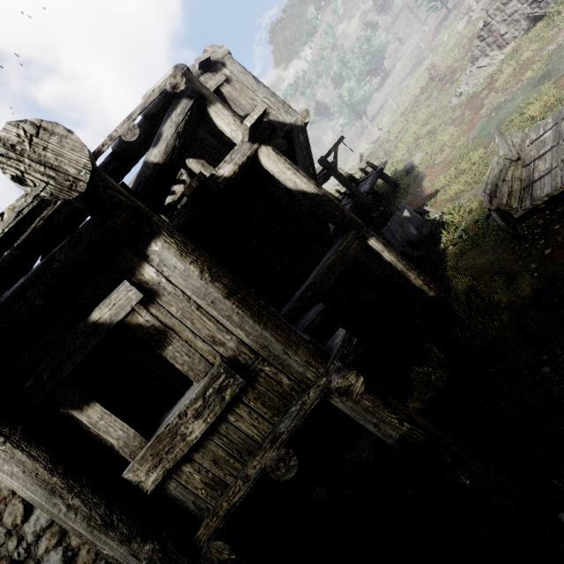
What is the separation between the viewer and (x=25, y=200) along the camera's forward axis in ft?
6.56

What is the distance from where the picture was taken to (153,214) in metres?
2.87

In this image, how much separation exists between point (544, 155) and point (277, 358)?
6.56 metres

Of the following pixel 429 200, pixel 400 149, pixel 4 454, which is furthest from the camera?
pixel 400 149

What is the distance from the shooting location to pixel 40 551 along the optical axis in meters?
2.50

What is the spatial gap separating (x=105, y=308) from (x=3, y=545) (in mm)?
2214

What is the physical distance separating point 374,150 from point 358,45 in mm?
73481

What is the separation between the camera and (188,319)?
2824 millimetres

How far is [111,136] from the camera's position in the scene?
463 cm

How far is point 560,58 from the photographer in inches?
369

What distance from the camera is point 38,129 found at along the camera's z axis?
1971 millimetres

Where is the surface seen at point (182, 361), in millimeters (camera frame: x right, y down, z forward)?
(-975, 784, 2773)

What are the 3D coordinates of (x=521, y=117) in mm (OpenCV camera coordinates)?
(7715, -5300, 9094)

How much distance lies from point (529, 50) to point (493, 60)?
12.6ft

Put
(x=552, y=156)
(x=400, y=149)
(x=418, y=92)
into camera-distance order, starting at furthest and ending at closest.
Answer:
(x=418, y=92) → (x=400, y=149) → (x=552, y=156)

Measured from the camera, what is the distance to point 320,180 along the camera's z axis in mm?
21328

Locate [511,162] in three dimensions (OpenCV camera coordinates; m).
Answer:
(4.78, -2.48, 5.87)

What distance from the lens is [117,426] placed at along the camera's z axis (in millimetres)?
2709

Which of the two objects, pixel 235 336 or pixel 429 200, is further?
pixel 429 200

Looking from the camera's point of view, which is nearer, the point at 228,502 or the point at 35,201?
the point at 35,201

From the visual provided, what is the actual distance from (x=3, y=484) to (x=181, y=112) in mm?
5438

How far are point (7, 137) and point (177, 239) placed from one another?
134 centimetres

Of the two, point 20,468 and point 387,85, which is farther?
point 387,85
